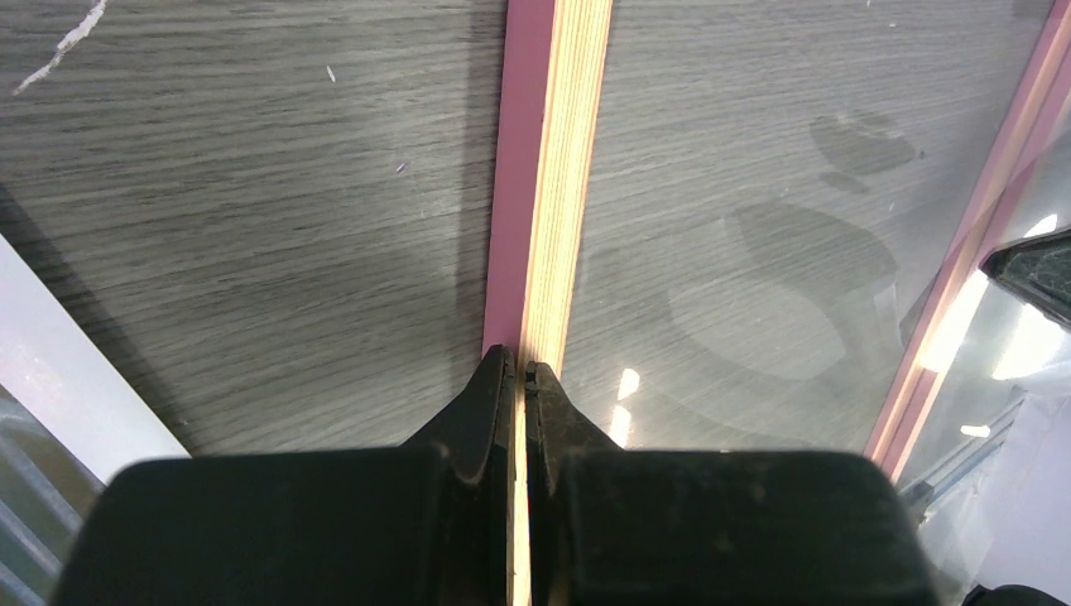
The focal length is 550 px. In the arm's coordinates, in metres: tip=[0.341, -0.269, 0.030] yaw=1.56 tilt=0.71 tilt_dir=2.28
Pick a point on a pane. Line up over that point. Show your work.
Pane: pixel (801, 114)
Going straight down, the gripper lands at: (493, 345)
Error right in the image ≈ 0.132 m
Error up in the image ≈ 0.059 m
Image right, in the arm's axes = (cos(yaw), sin(yaw)) = (cos(1.56), sin(1.56)) = (0.011, 1.000)
Image up, in the arm's axes = (-sin(yaw), cos(yaw)) = (-1.000, 0.011)
Move = error right · image right + error up · image up = 0.132 · (0.011, 1.000) + 0.059 · (-1.000, 0.011) = (-0.058, 0.133) m
Goal = tip + move = (0.341, -0.269) + (-0.058, 0.133) = (0.283, -0.136) m
Distance to move = √((-0.058)² + 0.133²) = 0.145 m
Lined up already (within 0.02 m)? 0.145 ≥ 0.02, so no
